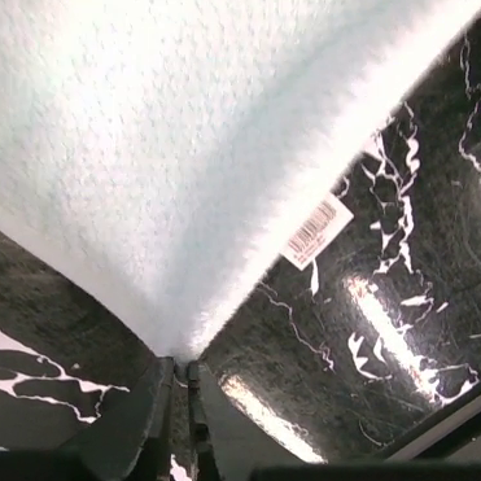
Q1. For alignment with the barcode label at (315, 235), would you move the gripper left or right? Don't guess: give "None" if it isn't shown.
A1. Easy: right.

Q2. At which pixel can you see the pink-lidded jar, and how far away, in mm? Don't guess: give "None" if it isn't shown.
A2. None

